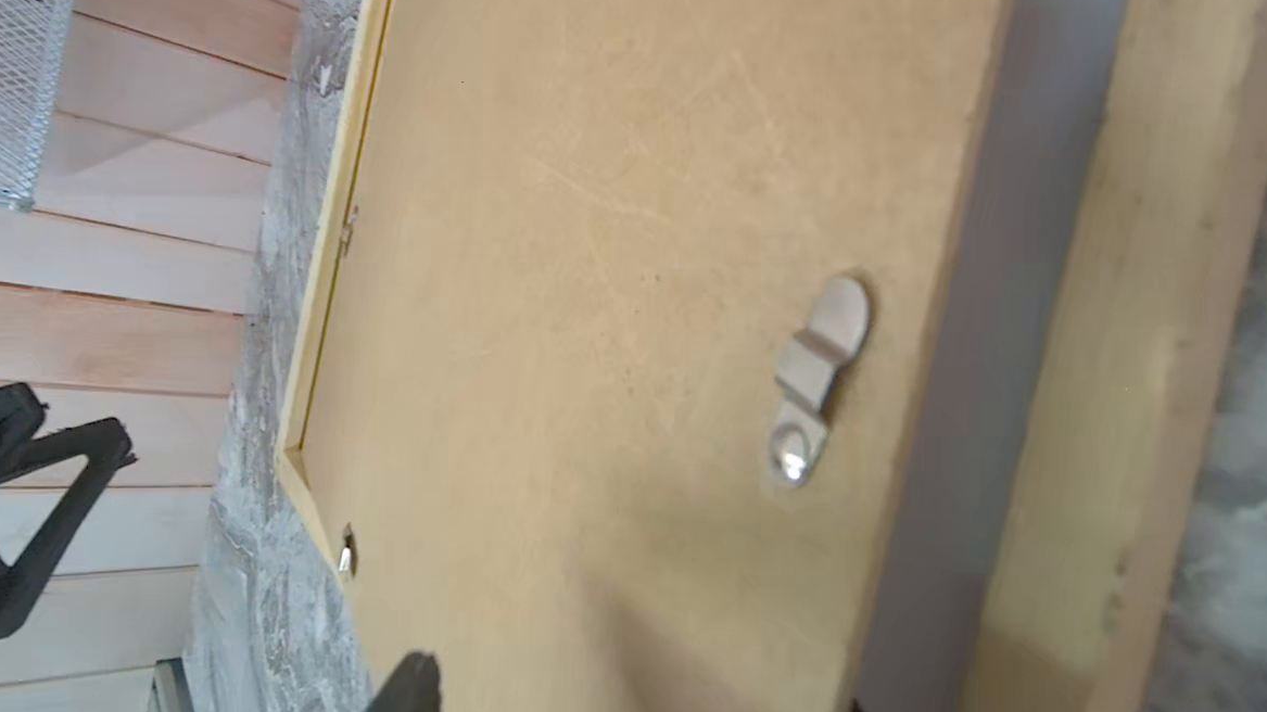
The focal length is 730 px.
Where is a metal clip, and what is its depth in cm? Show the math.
Position in the image: (820, 350)
Endpoints: (774, 476), (849, 276)
Size in pixels = sqrt((849 - 774)^2 + (476 - 276)^2) = 214 px
Real size: about 2.4 cm
Depth = focal length * real size / size in pixels = 730 * 2.4 / 214 = 8.2 cm
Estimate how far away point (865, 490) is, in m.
0.076
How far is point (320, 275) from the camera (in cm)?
33.6
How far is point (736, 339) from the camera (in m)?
0.093
